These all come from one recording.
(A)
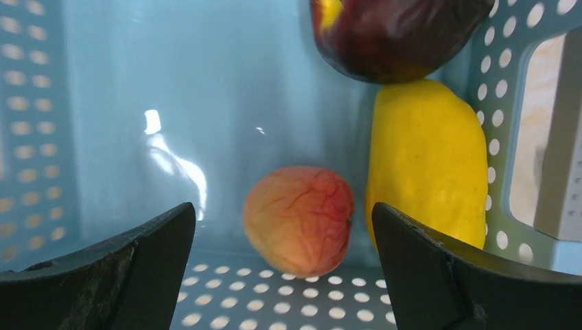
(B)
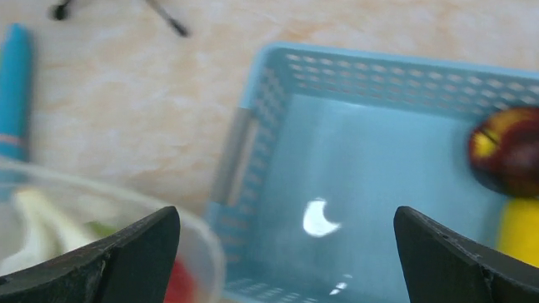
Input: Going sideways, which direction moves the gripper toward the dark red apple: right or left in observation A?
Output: Right.
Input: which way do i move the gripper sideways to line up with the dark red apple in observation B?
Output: Right.
